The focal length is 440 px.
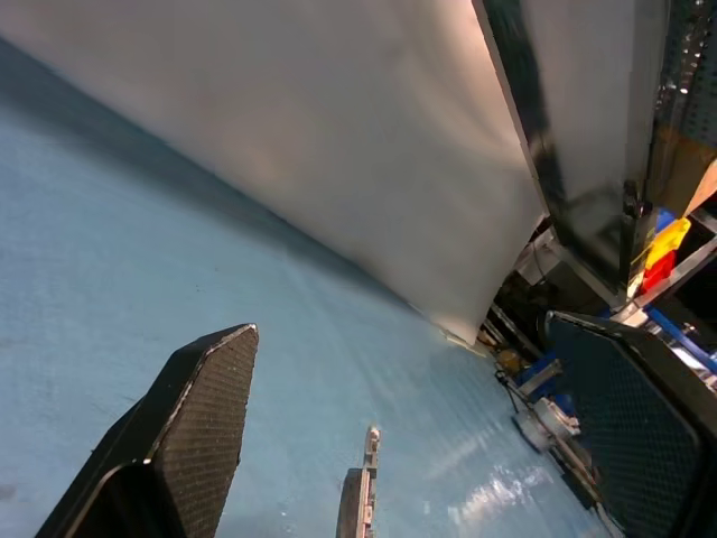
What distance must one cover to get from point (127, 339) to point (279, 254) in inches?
11.80

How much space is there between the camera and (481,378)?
91.2cm

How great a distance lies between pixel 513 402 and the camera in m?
0.971

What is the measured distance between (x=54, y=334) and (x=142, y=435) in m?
0.208

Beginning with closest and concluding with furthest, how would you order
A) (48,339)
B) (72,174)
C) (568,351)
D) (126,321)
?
(568,351), (48,339), (126,321), (72,174)

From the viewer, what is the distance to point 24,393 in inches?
7.62

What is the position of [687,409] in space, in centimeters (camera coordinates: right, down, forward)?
(4.7, 2.0, 6.2)

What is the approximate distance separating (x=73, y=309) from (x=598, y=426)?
26.6 centimetres

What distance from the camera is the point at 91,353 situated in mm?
236

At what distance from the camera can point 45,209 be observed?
0.288 m

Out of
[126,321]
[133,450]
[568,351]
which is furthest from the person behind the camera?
[126,321]

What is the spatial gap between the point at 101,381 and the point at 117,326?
0.045m

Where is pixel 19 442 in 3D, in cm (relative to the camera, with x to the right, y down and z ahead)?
(-14.0, 7.1, 17.9)

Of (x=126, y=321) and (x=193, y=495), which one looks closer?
(x=193, y=495)

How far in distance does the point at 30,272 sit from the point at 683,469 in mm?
295

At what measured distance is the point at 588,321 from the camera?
95 millimetres

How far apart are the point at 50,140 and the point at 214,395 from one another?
1.210 feet

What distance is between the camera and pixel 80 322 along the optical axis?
246 mm

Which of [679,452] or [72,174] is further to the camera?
[72,174]

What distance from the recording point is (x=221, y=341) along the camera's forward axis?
87 mm

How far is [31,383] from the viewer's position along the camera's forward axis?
0.199 metres

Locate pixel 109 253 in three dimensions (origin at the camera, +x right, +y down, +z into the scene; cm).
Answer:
(-17.6, -1.2, 30.7)
